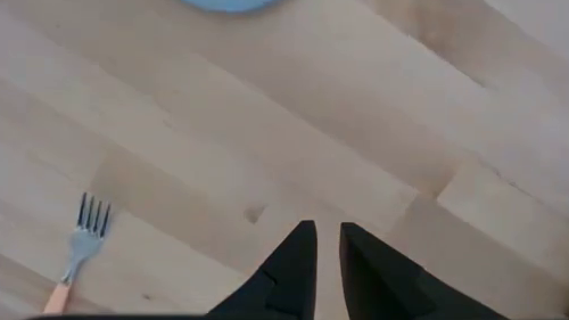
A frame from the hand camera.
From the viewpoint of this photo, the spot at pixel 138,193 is 12.1 in away.
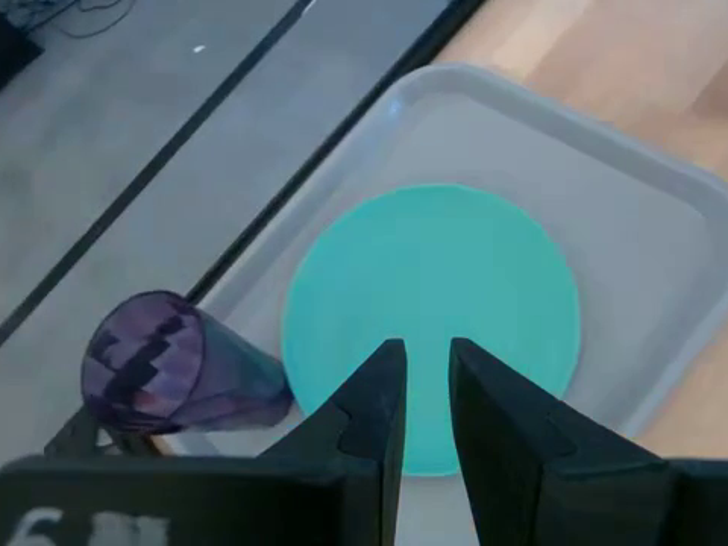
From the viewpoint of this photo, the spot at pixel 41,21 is 96.4 in away.
